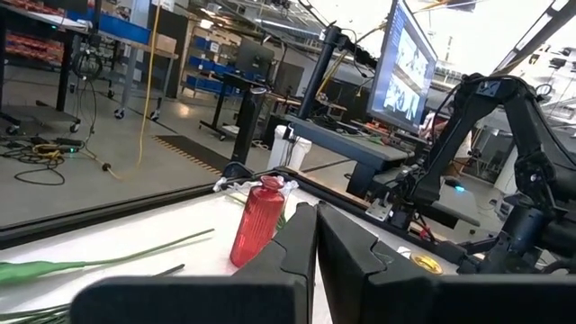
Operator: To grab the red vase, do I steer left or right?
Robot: left
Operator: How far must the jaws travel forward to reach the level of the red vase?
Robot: 25.2 centimeters
